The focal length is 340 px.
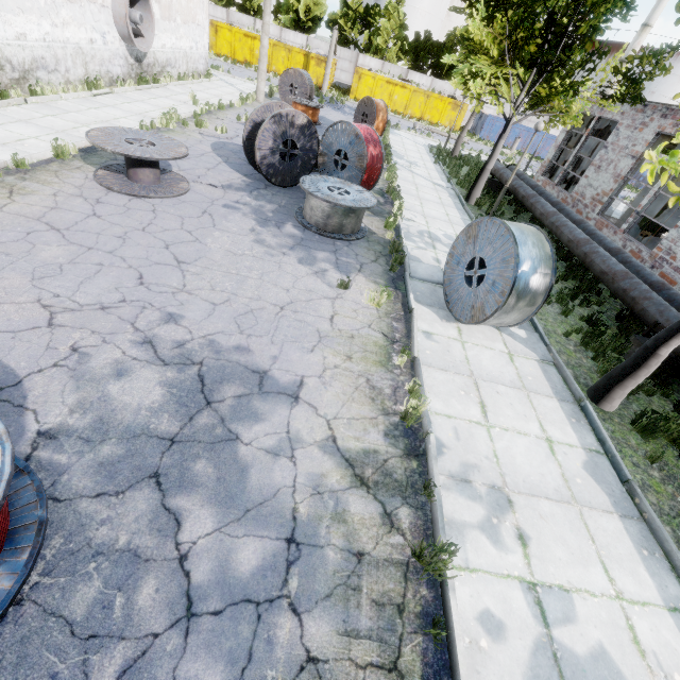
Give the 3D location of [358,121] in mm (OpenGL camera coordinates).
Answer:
(1069, 12553, -19547)

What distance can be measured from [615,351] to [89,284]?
991 centimetres

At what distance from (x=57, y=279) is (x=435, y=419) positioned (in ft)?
19.8

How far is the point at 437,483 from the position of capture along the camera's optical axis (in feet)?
13.1

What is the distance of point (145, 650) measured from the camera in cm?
252

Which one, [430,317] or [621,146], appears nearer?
[430,317]

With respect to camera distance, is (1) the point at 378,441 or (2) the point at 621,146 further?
(2) the point at 621,146

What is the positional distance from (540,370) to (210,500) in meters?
6.16

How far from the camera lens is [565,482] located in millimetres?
4680

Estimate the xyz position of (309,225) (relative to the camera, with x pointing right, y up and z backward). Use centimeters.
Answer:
(-78, 296, -880)

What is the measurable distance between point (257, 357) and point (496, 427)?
12.3ft

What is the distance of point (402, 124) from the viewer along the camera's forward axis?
2955 cm

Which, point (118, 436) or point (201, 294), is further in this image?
point (201, 294)

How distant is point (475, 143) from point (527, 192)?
23.9 meters

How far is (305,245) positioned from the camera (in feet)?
26.3

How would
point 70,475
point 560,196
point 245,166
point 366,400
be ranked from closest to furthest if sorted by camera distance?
point 70,475, point 366,400, point 245,166, point 560,196

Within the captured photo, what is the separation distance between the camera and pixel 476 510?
4.04 m

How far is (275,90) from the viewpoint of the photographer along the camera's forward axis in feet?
82.2

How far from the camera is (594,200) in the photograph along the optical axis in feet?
48.0

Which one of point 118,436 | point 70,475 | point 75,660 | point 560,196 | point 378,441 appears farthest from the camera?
point 560,196

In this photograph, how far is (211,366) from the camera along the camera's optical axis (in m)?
4.66

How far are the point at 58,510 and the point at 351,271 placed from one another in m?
6.19

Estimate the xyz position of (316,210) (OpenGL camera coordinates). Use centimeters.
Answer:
(-61, 327, -862)
